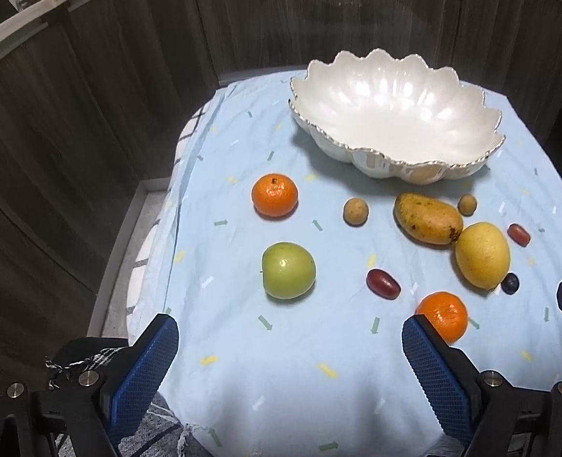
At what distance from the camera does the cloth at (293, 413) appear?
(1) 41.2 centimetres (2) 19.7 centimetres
2
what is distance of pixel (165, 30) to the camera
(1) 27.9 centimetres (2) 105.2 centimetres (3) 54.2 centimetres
3
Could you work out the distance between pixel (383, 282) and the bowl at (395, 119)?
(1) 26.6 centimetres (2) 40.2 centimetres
1
